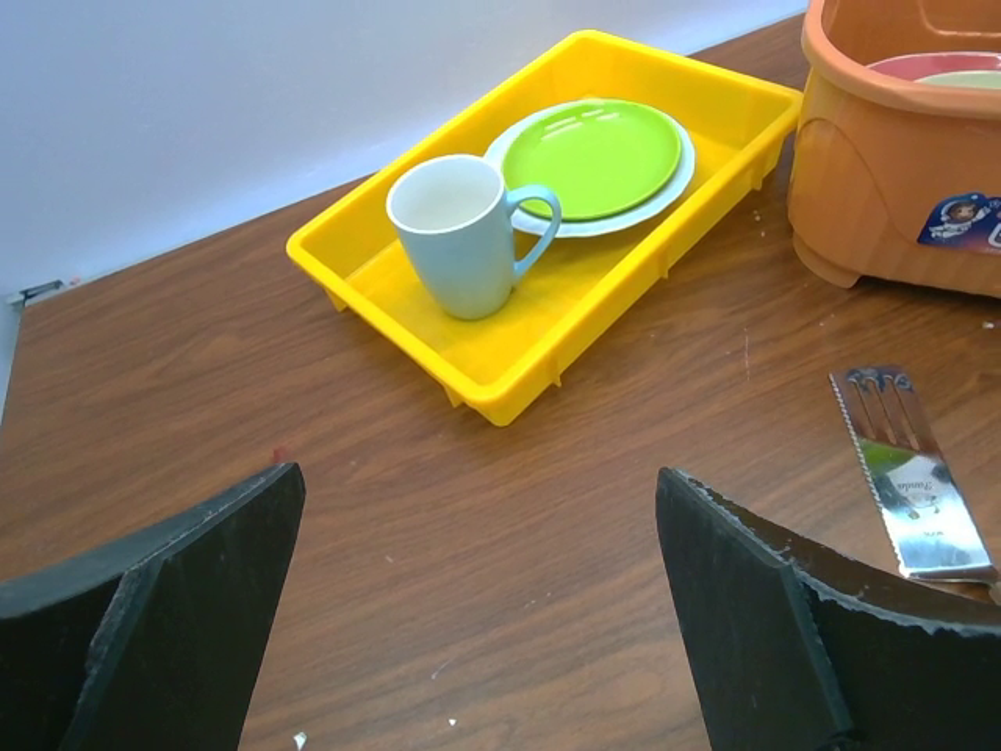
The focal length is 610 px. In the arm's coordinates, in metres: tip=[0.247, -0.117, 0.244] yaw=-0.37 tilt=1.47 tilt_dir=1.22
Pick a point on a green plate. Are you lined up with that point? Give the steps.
Green plate: pixel (606, 155)
Going straight down, the gripper lands at: (573, 667)
Error right in the image: about 0.058 m
Error up in the image: about 0.386 m
Image right, in the arm's axes = (cos(yaw), sin(yaw)) = (cos(-0.37), sin(-0.37)) = (0.932, -0.362)
Image up, in the arm's axes = (-sin(yaw), cos(yaw)) = (0.362, 0.932)
Move = error right * image right + error up * image up = 0.058 * (0.932, -0.362) + 0.386 * (0.362, 0.932) = (0.194, 0.339) m
Goal = tip + move = (0.247, -0.117) + (0.194, 0.339) = (0.441, 0.222) m
Distance to move = sqrt(0.194^2 + 0.339^2) = 0.391 m
Lined up (within 0.02 m)? 0.391 >= 0.02, so no
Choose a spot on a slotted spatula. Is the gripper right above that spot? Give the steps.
Slotted spatula: pixel (936, 540)
Going straight down, the gripper lands at: (573, 667)
Error right in the image: about 0.207 m
Error up in the image: about 0.057 m
Image right, in the arm's axes = (cos(yaw), sin(yaw)) = (cos(-0.37), sin(-0.37)) = (0.932, -0.362)
Image up, in the arm's axes = (-sin(yaw), cos(yaw)) = (0.362, 0.932)
Move = error right * image right + error up * image up = 0.207 * (0.932, -0.362) + 0.057 * (0.362, 0.932) = (0.214, -0.022) m
Goal = tip + move = (0.247, -0.117) + (0.214, -0.022) = (0.461, -0.139) m
Distance to move = sqrt(0.214^2 + (-0.022)^2) = 0.215 m
Lined up (within 0.02 m)? 0.215 >= 0.02, so no
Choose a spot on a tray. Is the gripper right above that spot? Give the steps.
Tray: pixel (471, 359)
Going straight down, the gripper lands at: (573, 667)
Error right in the image: about -0.062 m
Error up in the image: about 0.217 m
Image right, in the arm's axes = (cos(yaw), sin(yaw)) = (cos(-0.37), sin(-0.37)) = (0.932, -0.362)
Image up, in the arm's axes = (-sin(yaw), cos(yaw)) = (0.362, 0.932)
Move = error right * image right + error up * image up = -0.062 * (0.932, -0.362) + 0.217 * (0.362, 0.932) = (0.021, 0.225) m
Goal = tip + move = (0.247, -0.117) + (0.021, 0.225) = (0.268, 0.108) m
Distance to move = sqrt(0.021^2 + 0.225^2) = 0.226 m
Lined up (within 0.02 m)? 0.226 >= 0.02, so no
